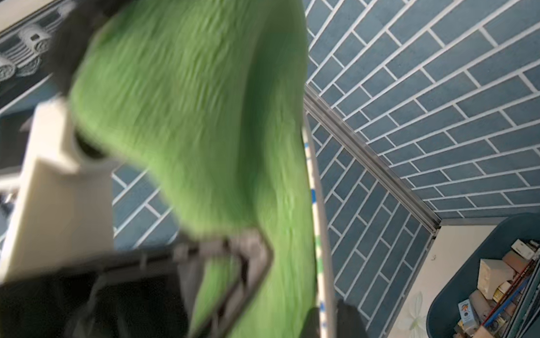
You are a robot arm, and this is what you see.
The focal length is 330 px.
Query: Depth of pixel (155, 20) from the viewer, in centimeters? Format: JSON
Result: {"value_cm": 9.7}
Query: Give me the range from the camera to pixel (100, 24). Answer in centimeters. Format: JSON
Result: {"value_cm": 9.5}
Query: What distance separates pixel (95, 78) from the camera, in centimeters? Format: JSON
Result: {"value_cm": 9.9}
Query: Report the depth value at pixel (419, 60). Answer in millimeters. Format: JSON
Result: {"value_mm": 482}
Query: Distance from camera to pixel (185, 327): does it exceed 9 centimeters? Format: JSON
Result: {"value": true}
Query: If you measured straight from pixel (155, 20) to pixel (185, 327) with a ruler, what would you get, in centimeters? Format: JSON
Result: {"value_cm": 9.9}
